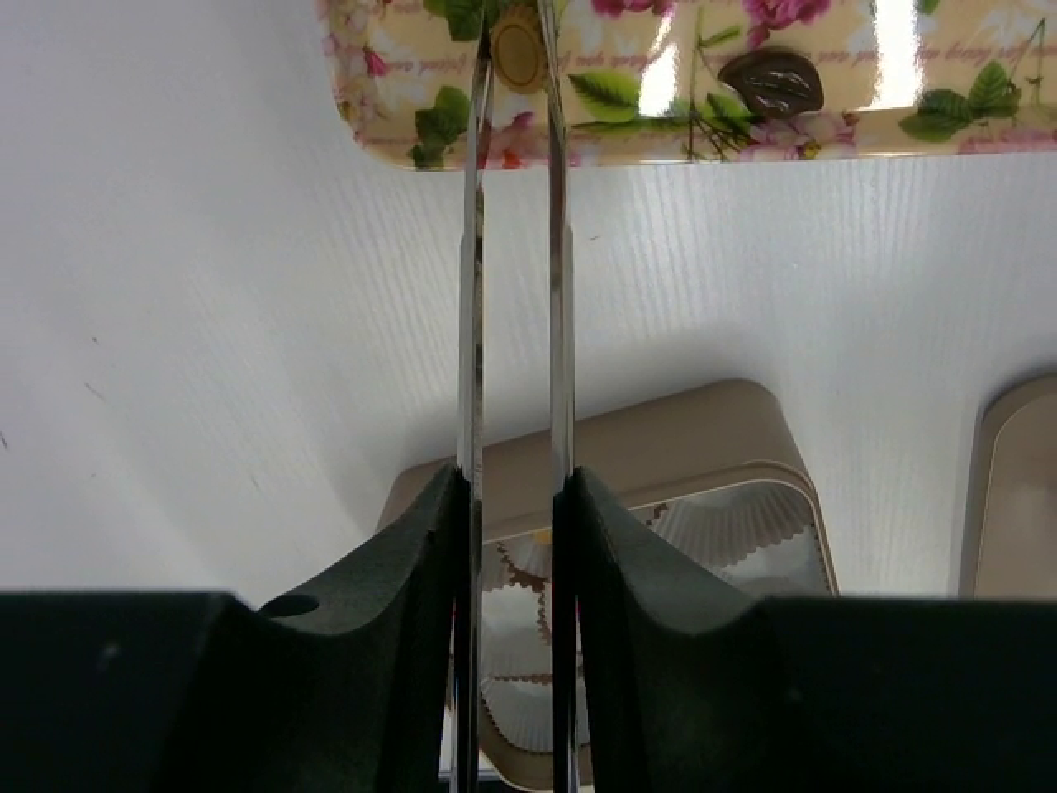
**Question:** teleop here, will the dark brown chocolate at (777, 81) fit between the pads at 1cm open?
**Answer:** no

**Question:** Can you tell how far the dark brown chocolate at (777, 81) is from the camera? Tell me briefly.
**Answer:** It's about 19.3cm away.

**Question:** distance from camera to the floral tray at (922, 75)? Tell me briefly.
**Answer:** Roughly 19.6cm from the viewpoint.

